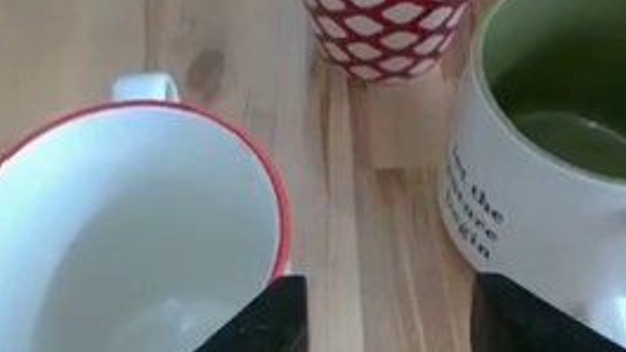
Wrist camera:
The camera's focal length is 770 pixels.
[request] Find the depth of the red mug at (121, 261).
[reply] The camera is 0.257 m from the red mug at (121, 261).
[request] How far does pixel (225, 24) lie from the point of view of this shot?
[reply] Depth: 0.378 m.
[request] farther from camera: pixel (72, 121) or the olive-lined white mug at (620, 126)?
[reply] I think the olive-lined white mug at (620, 126).
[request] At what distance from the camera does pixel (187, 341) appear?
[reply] 0.284 m from the camera.
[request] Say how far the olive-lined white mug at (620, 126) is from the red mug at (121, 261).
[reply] About 0.205 m apart.
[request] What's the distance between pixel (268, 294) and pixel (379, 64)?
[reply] approx 0.251 m
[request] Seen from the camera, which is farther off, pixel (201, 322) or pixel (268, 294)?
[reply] The farther one is pixel (201, 322).
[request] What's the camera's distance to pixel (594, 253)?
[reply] 0.236 m, roughly.
